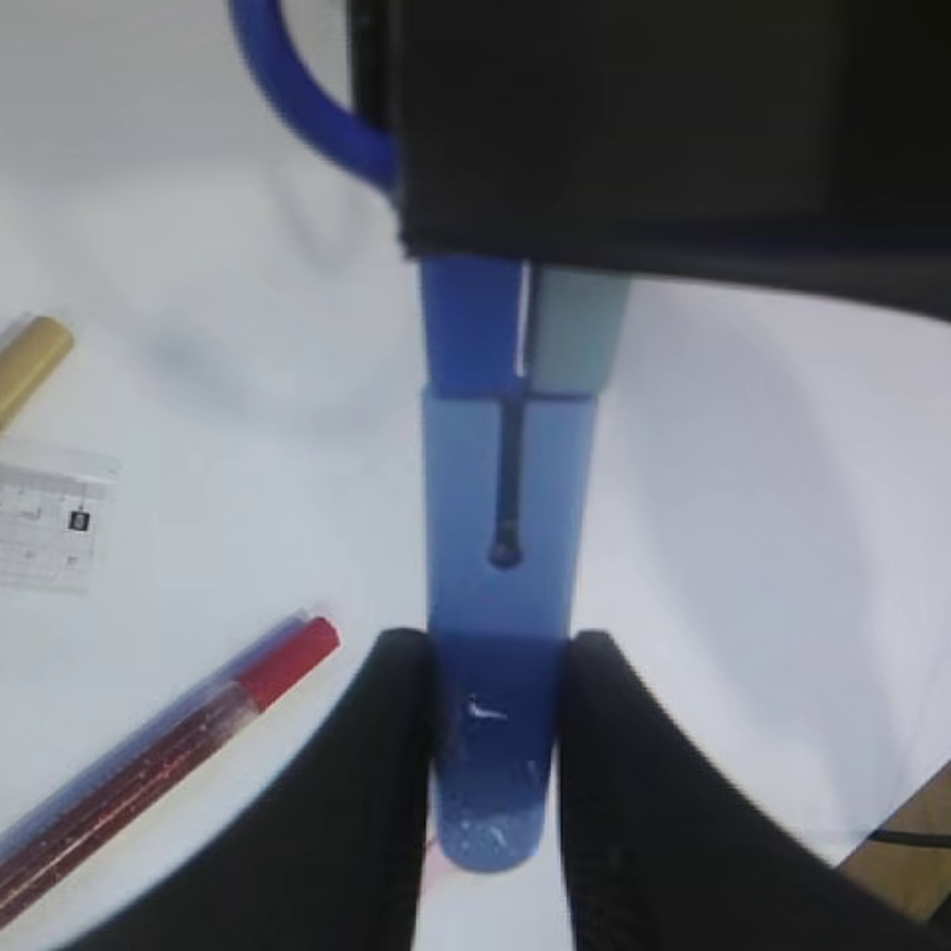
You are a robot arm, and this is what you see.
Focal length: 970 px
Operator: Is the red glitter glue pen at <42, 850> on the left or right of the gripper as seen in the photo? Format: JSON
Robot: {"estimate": "left"}
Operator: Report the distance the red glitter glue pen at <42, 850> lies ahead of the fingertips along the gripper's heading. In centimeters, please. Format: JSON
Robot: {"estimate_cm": 9.4}
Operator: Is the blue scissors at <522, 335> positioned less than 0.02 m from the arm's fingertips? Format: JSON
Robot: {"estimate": false}
